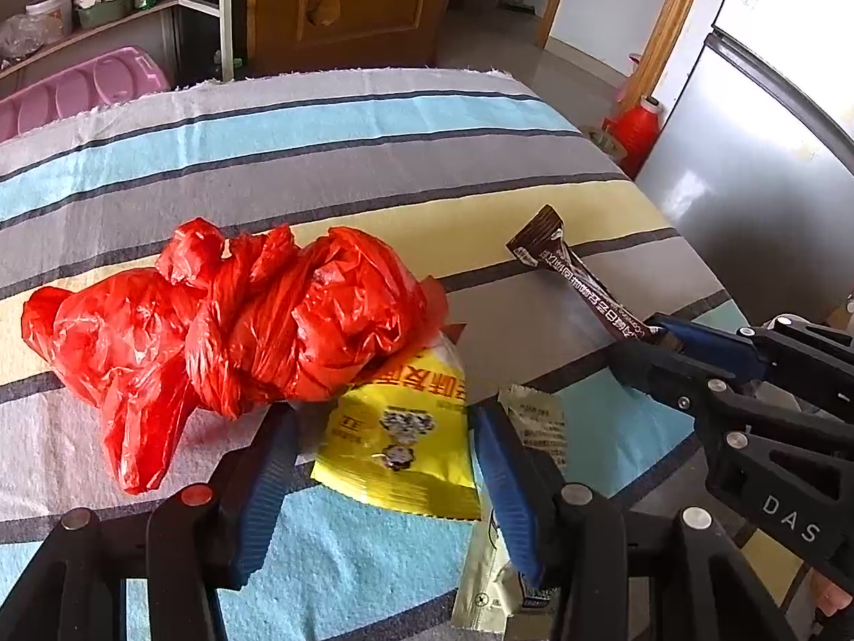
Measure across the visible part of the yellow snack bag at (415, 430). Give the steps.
Real size ≈ 3.8 cm
Endpoints: (323, 442), (466, 425)
Size in pixels = √((466 − 323)² + (442 − 425)²) = 144 px
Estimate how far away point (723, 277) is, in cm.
61.9
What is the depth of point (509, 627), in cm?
8.6
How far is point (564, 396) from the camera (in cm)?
14.4
